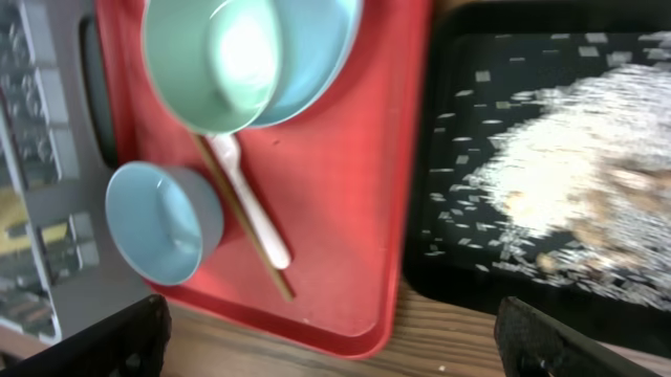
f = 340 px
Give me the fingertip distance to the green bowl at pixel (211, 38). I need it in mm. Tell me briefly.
267 millimeters from the fingertips.

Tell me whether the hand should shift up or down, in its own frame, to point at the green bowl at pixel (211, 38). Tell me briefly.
Move the gripper up.

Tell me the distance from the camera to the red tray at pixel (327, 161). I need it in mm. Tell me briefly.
It's roughly 278 millimeters from the lens.

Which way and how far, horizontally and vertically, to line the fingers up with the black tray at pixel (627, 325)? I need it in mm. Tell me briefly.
Correction is 186 millimeters right and 96 millimeters down.

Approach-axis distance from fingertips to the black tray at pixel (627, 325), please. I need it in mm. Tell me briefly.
That'd be 87 millimeters.

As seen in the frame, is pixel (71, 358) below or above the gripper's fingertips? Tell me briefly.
In the frame, pixel (71, 358) is below the gripper's fingertips.

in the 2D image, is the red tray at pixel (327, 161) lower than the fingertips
No.

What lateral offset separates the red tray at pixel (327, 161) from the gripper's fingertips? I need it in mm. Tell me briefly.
Maybe 5 millimeters left.

